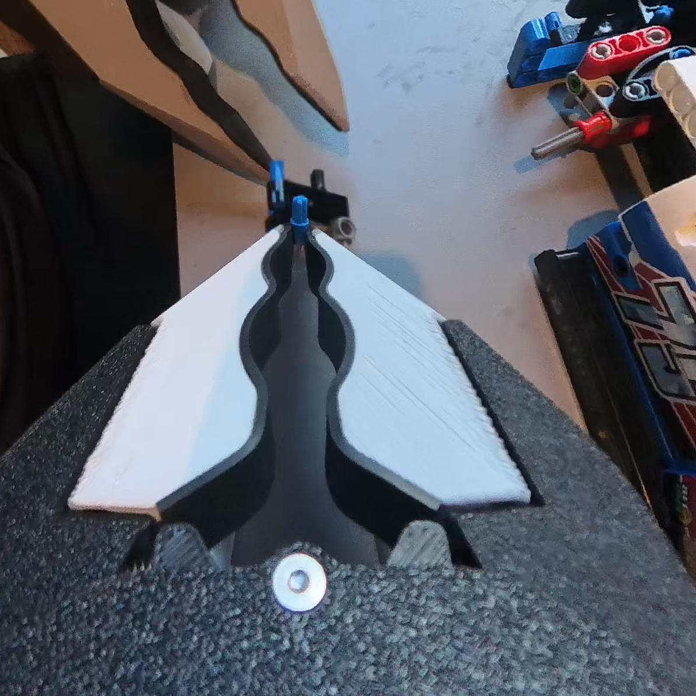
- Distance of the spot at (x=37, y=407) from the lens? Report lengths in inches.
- 8.6 in
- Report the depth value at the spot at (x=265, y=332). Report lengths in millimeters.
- 100 mm
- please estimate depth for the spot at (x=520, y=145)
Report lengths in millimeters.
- 163 mm
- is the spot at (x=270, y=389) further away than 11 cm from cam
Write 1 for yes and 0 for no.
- 1
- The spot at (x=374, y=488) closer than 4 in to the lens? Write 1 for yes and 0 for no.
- 1
